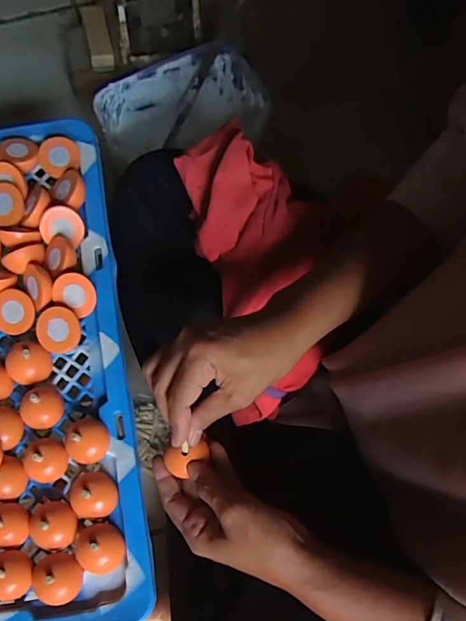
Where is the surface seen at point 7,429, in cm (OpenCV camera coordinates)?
(-19.2, 10.5, 37.3)

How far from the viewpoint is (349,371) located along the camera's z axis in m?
0.375

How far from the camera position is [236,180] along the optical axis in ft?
1.509

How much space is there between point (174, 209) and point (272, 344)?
0.204 meters

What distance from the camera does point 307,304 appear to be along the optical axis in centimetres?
36.3

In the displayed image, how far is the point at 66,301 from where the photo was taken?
1.393ft

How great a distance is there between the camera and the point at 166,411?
34.4 centimetres

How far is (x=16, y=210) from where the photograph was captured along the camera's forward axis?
0.454m

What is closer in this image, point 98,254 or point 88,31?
point 98,254

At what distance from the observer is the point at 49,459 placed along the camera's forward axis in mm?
356

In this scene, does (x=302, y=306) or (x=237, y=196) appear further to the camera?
(x=237, y=196)

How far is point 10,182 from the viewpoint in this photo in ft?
1.520

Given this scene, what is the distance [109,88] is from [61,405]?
44.5cm

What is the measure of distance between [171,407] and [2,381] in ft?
0.558

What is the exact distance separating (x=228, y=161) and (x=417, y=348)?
25.0cm

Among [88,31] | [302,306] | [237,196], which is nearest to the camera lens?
[302,306]

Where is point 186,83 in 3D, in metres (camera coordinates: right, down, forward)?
(-0.071, -0.277, 0.737)

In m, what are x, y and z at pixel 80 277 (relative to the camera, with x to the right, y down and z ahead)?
(-0.134, -0.019, 0.422)

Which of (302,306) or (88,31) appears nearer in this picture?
(302,306)

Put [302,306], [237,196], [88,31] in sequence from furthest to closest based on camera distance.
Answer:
1. [88,31]
2. [237,196]
3. [302,306]

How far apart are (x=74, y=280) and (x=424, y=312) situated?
280 mm

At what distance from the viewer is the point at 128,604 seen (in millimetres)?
307

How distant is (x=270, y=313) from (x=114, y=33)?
1.908 feet
